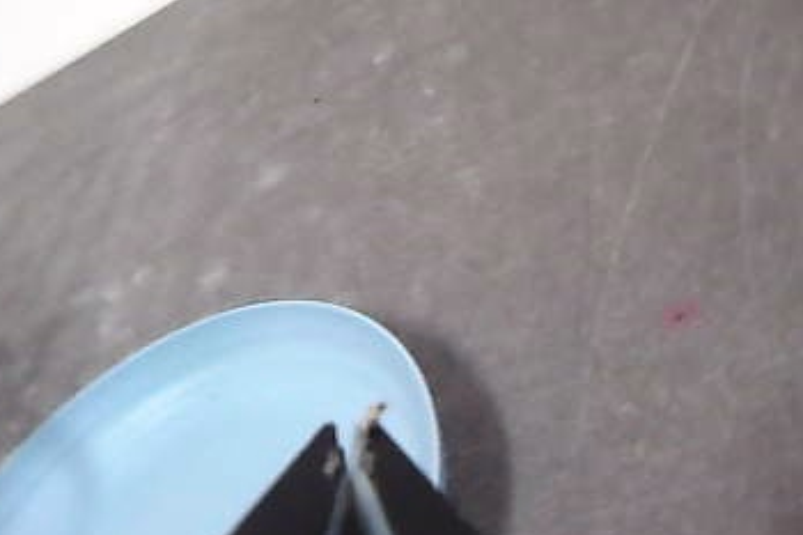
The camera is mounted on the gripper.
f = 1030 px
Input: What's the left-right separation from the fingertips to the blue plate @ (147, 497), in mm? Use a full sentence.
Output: The left/right displacement of the blue plate @ (147, 497) relative to the tool tip is 69 mm to the left.
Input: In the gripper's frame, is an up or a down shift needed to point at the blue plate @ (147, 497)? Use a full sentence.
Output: In gripper coordinates, the vertical direction toward the blue plate @ (147, 497) is down.
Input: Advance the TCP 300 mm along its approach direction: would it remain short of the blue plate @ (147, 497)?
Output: nope
